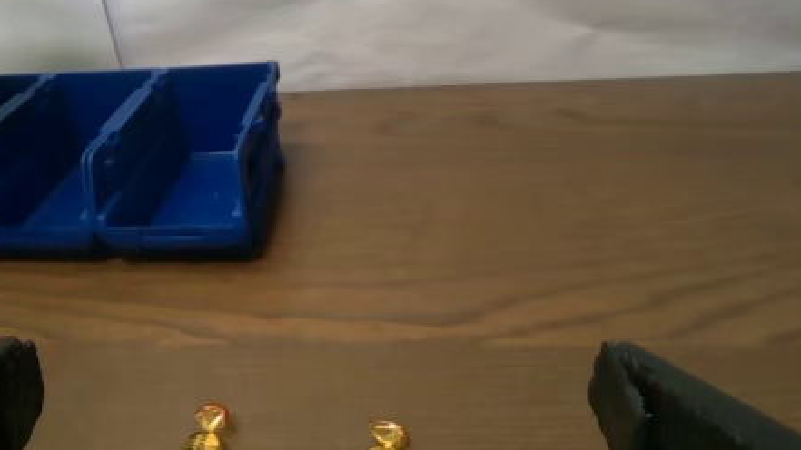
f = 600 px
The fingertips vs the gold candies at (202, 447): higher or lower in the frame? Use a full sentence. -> The fingertips are higher in the frame.
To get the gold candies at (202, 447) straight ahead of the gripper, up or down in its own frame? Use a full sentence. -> In the gripper's own frame, the vertical direction toward the gold candies at (202, 447) is down.
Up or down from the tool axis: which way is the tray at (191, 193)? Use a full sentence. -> In the gripper's frame, pointing straight at the tray at (191, 193) requires the gripper to move down.
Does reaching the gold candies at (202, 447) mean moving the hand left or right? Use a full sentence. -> Measured against the claw, the gold candies at (202, 447) lie left.
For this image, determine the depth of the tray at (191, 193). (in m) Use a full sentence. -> The tray at (191, 193) lies at roughly 0.461 meters from the camera.
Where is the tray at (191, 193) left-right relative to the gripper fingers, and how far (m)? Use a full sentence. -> The left/right gap between the gripper fingers and the tray at (191, 193) measures 0.107 meters to the left.
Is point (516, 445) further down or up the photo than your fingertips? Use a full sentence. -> In the photo, point (516, 445) appears further down.
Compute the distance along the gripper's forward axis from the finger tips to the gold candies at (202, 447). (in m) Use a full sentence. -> Only counting the approach direction, the gold candies at (202, 447) are forward of the fingertip plane by 0.095 meters.
